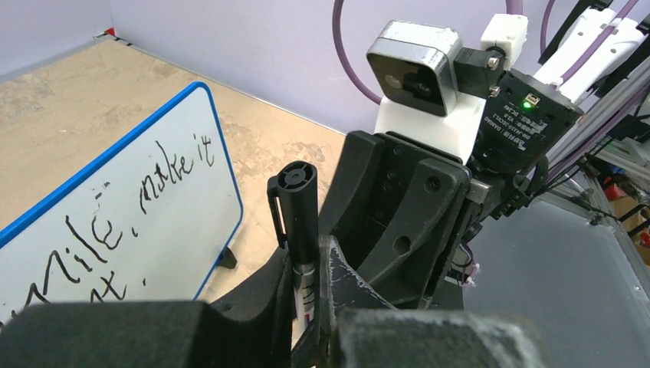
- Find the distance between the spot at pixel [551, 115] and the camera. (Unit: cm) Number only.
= 19.9
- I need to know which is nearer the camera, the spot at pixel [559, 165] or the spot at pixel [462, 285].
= spot at pixel [462, 285]
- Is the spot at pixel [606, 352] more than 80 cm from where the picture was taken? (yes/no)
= No
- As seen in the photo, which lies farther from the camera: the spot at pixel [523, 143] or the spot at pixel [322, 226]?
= spot at pixel [523, 143]
